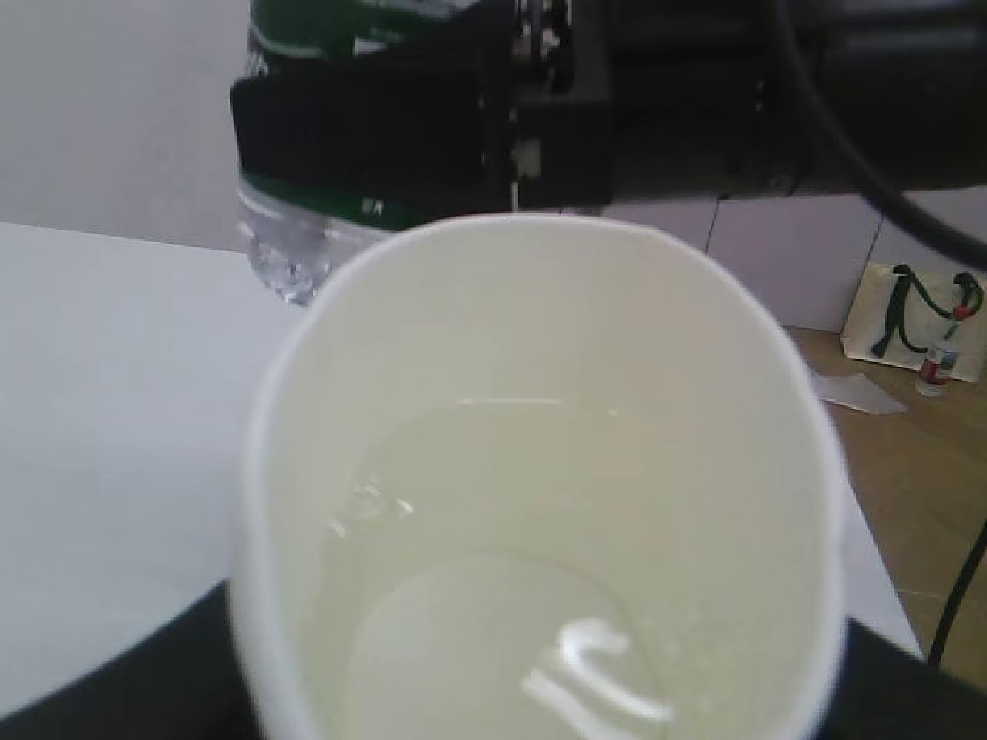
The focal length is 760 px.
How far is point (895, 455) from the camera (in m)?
1.72
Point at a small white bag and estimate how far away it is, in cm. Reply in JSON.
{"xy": [918, 316], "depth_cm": 204.9}
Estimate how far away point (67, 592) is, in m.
0.25
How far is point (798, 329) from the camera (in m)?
2.15
